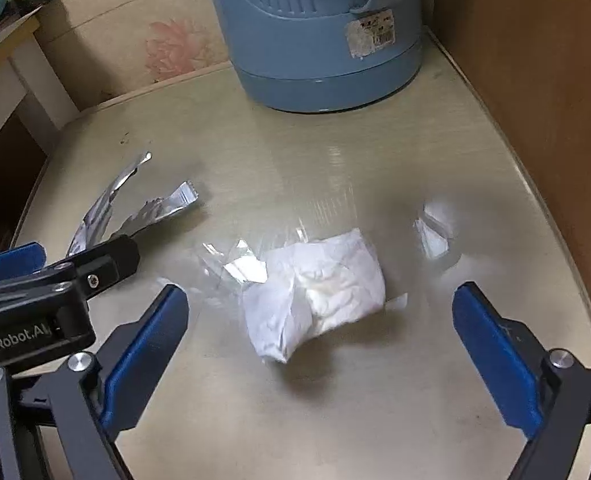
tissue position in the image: (x=319, y=293)
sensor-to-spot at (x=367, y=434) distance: 0.129 m
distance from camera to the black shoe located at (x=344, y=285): no black shoe in view
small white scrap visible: true
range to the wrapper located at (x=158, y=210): 0.204 m
